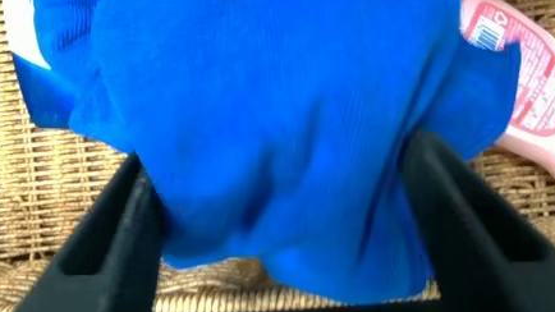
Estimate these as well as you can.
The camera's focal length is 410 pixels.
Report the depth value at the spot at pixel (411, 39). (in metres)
0.111 metres
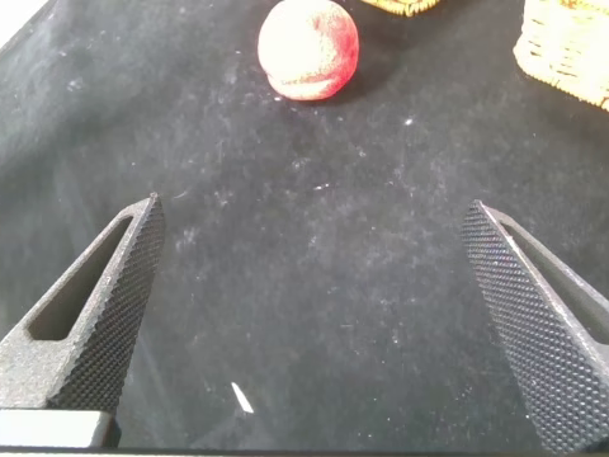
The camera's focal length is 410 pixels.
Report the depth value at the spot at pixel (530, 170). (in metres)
0.242 metres
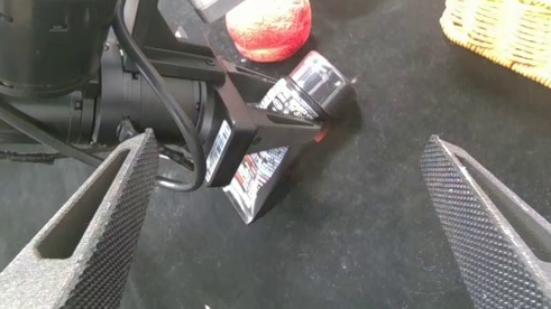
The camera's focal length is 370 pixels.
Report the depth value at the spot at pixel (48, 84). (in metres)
0.159 metres
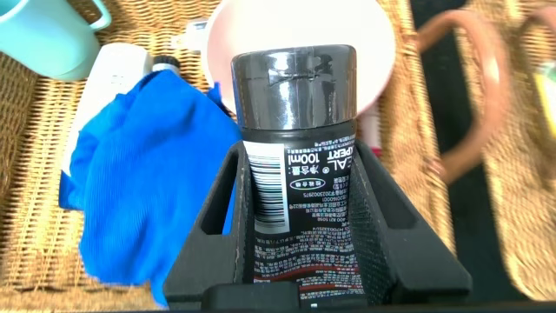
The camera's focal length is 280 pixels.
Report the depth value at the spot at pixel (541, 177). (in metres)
0.206 metres
